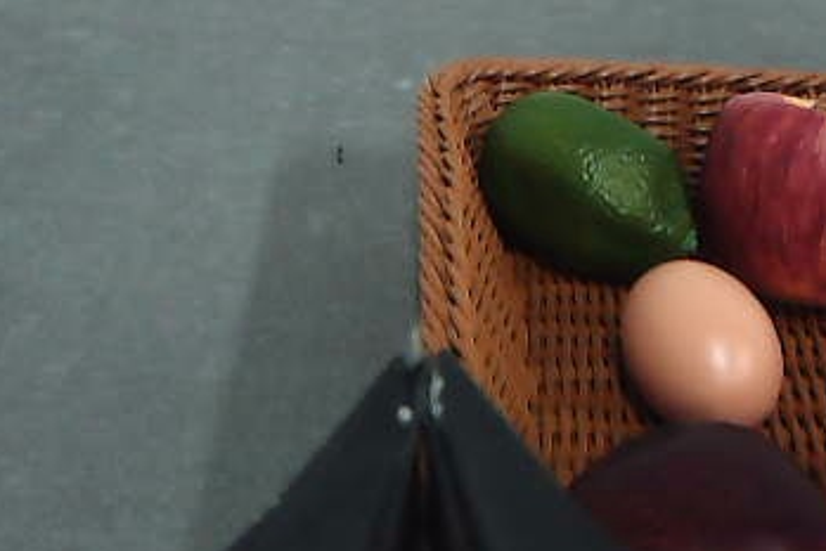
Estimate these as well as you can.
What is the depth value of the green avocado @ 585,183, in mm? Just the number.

363

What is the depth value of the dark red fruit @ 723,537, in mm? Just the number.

209

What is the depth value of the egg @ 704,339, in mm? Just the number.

298

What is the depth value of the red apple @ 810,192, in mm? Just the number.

343

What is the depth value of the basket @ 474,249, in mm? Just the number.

327

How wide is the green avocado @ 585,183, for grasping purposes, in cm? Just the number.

5.7

